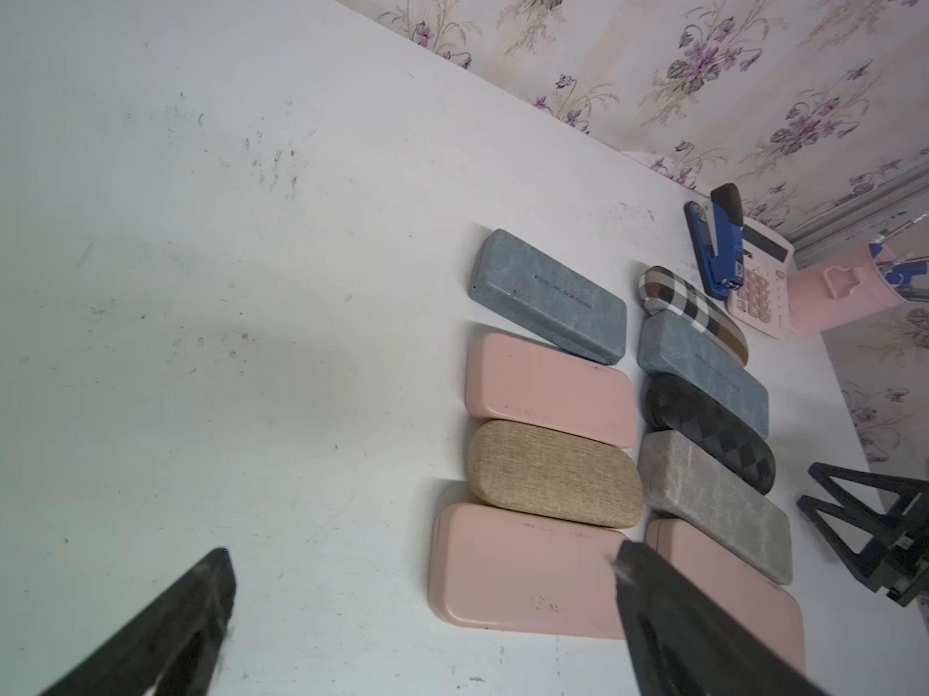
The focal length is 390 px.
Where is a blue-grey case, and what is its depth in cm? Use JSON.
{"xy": [524, 286], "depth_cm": 35.8}
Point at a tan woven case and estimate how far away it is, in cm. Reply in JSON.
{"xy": [536, 470], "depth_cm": 29.7}
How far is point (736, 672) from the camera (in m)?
0.062
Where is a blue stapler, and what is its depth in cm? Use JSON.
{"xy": [713, 221], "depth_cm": 55.5}
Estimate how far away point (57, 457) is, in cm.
21.8
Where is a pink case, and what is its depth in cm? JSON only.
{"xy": [532, 385], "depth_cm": 32.7}
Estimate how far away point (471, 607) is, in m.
0.244
